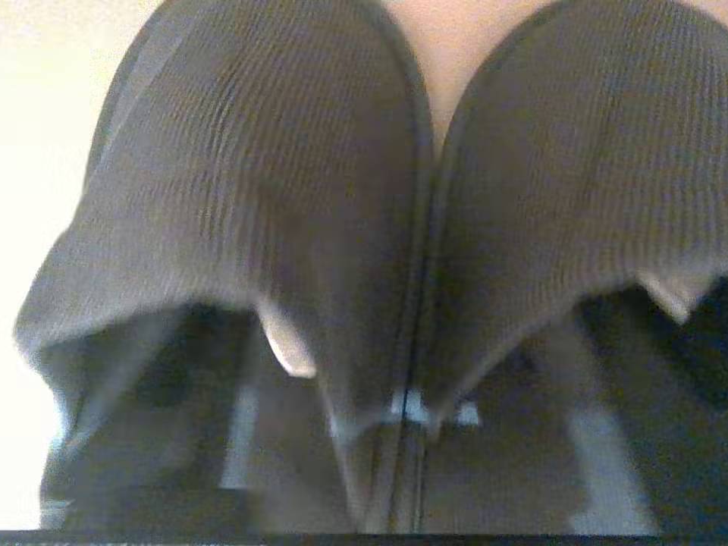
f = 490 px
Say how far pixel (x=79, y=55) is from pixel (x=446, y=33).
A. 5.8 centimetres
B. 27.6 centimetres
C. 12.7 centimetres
C. 12.7 centimetres
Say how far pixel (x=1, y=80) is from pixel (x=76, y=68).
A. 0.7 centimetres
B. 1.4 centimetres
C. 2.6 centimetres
C. 2.6 centimetres
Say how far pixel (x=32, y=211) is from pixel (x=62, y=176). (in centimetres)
1.4 centimetres
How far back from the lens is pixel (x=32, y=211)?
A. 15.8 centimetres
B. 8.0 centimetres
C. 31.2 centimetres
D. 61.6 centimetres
A. 15.8 centimetres
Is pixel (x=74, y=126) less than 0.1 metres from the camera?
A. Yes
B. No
B. No
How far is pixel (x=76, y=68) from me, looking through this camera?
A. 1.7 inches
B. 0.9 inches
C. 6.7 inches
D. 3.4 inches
C. 6.7 inches
